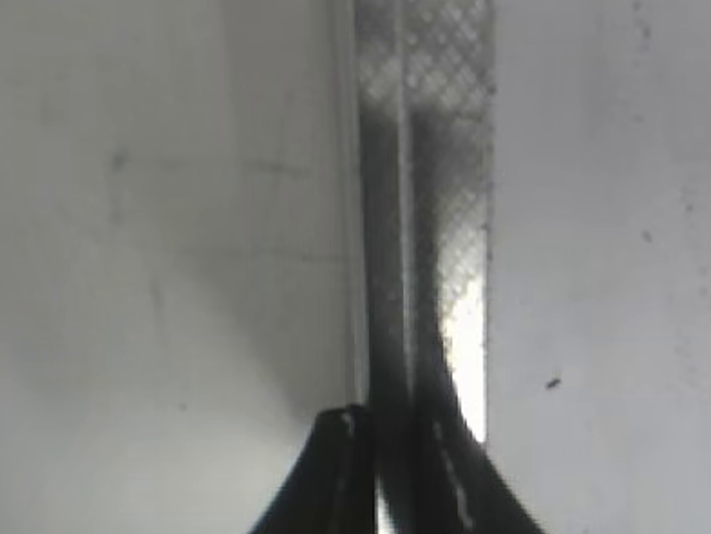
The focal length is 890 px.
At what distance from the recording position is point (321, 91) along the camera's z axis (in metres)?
0.10

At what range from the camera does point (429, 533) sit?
0.09 m

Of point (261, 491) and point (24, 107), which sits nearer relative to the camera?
point (24, 107)

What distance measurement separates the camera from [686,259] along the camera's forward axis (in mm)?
110

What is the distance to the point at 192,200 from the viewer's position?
0.331 feet

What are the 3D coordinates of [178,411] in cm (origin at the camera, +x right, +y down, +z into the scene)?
(-2.3, 1.9, 11.6)

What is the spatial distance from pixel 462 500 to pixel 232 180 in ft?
0.14

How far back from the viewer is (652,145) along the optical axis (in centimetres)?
10.3

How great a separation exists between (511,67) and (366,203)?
0.02 meters

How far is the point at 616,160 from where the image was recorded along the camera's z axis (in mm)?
103

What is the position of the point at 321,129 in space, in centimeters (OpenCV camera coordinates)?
(-0.4, -1.5, 9.8)

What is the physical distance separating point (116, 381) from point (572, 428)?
0.197 ft

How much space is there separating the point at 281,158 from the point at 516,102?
0.03 metres

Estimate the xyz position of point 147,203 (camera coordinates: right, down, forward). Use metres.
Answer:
(-0.024, -0.007, 0.101)

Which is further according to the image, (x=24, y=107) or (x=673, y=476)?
(x=673, y=476)

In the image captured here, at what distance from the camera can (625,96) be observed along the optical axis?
0.10 meters

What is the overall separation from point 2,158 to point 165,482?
4.8 cm

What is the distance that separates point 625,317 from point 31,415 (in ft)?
0.25

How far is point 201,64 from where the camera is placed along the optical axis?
9.4 centimetres

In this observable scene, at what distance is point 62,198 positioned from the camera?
0.10 metres
